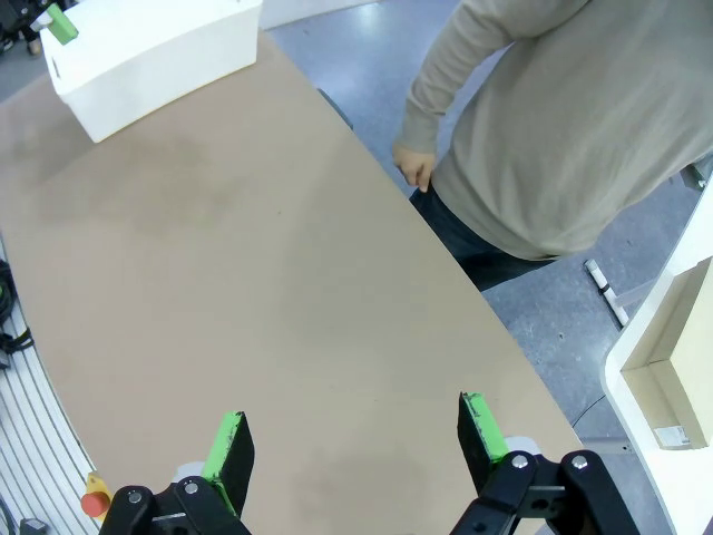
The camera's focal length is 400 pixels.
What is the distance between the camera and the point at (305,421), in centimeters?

49.5 cm.

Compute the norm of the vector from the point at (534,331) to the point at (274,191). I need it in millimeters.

1339 mm.

